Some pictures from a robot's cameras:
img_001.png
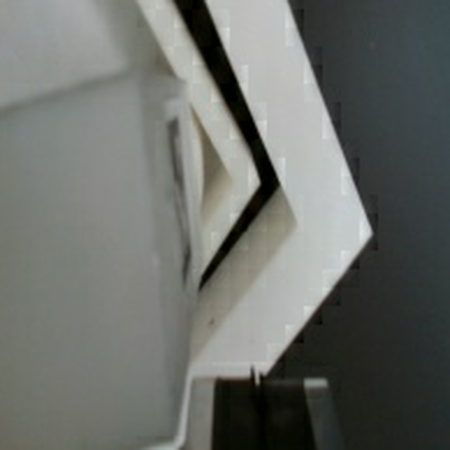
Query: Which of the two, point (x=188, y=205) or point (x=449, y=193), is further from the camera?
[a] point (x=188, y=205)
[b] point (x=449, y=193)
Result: [b] point (x=449, y=193)
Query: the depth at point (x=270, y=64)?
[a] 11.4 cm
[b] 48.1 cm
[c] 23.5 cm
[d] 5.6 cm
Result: [a] 11.4 cm
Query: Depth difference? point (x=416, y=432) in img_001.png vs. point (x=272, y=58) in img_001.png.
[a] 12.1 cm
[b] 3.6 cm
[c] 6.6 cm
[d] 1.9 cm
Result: [c] 6.6 cm
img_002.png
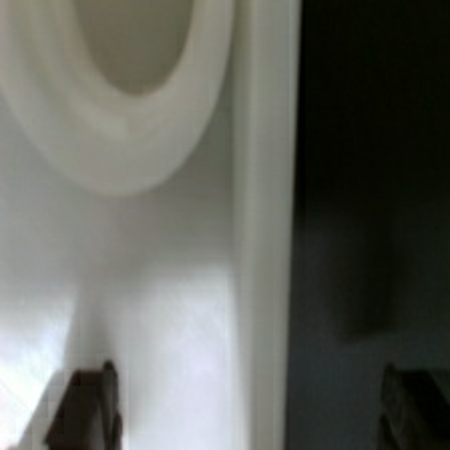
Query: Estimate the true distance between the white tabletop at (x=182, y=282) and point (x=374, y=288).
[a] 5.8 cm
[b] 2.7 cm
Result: [a] 5.8 cm
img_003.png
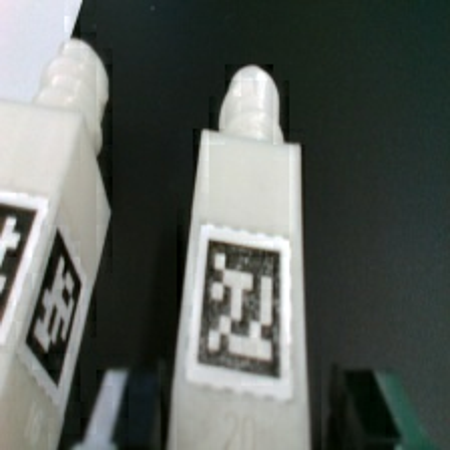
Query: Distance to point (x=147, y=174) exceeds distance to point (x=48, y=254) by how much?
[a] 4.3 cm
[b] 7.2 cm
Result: [a] 4.3 cm
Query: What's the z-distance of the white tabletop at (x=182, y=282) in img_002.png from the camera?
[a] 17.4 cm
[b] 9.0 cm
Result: [b] 9.0 cm
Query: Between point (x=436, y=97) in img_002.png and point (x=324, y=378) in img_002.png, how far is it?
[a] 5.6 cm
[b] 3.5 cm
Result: [a] 5.6 cm
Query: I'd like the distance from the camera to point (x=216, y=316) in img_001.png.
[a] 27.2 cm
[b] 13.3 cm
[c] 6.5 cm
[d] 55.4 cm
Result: [b] 13.3 cm
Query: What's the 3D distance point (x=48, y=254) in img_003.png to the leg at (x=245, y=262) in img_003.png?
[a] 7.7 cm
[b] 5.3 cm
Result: [b] 5.3 cm
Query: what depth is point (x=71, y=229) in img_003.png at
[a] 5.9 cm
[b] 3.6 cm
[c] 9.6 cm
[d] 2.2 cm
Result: [c] 9.6 cm
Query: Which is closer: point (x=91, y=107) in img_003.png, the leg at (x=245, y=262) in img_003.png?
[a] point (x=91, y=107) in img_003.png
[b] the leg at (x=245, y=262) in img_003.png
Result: [b] the leg at (x=245, y=262) in img_003.png
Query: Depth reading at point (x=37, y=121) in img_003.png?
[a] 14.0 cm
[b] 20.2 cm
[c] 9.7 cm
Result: [c] 9.7 cm
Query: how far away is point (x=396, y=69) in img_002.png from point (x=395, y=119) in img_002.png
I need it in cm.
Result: 0.7 cm
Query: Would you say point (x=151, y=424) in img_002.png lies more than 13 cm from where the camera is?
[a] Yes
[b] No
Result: [b] No
